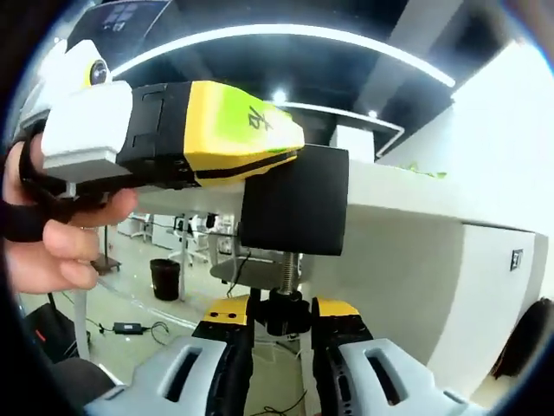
Q: how far away is pixel 411,117 from the camera in this shot
A: Estimated at 2.51 metres.
Q: What's the distance from my viewpoint to pixel 328,67?
A: Looks like 2.02 metres.
Q: Find the distance between pixel 289,79 and the camera.
A: About 2.36 metres.
